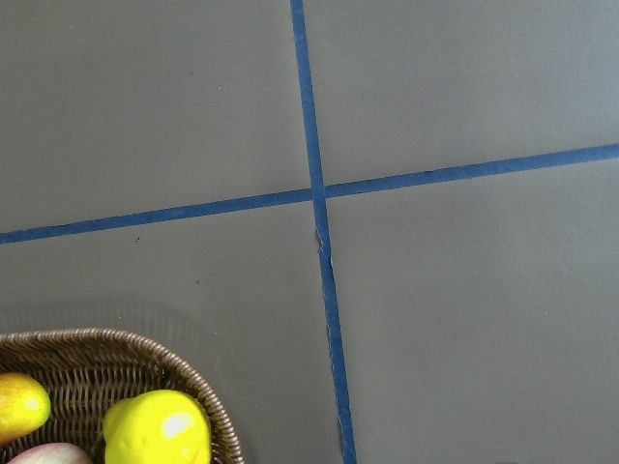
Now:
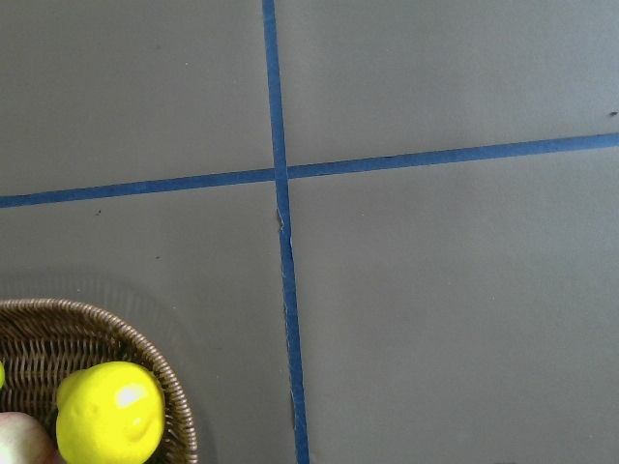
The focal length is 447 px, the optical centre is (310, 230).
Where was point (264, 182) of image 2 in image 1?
[301, 202]
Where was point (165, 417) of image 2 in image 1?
[211, 445]
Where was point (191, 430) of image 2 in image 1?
[240, 459]
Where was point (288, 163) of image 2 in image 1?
[325, 182]
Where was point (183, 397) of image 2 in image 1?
[230, 425]
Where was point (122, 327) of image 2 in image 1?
[166, 355]
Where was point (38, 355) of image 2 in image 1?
[82, 384]
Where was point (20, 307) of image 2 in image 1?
[65, 338]
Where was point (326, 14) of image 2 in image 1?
[357, 32]
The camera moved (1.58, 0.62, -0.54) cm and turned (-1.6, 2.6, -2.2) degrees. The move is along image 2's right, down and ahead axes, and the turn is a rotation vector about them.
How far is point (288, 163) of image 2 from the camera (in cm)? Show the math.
Same point in image 1: (325, 182)
Lens distortion: small
Corrected for the turn = (325, 182) rotated by (1.6, -2.6, 2.2) degrees = (307, 170)
Parallax in x = 307 - 288 = 19 px
Pixels from centre = 307 - 310 = -3 px
Depth = (focal length × move right - pixels from centre × move ahead) / parallax = (447 × 1.58 - (-3) × (-0.54)) / 19 = (706.26 - 1.62) / 19 = 704.64 / 19 = 37.1 cm
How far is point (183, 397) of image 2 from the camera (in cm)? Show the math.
Same point in image 1: (230, 425)
Lens distortion: small
Corrected for the turn = (230, 425) rotated by (1.6, -2.6, 2.2) degrees = (203, 409)
Parallax in x = 203 - 183 = 20 px
Pixels from centre = 203 - 310 = -107 px
Depth = (focal length × move right - pixels from centre × move ahead) / parallax = (447 × 1.58 - (-107) × (-0.54)) / 20 = (706.26 - 57.78) / 20 = 648.48 / 20 = 32.4 cm
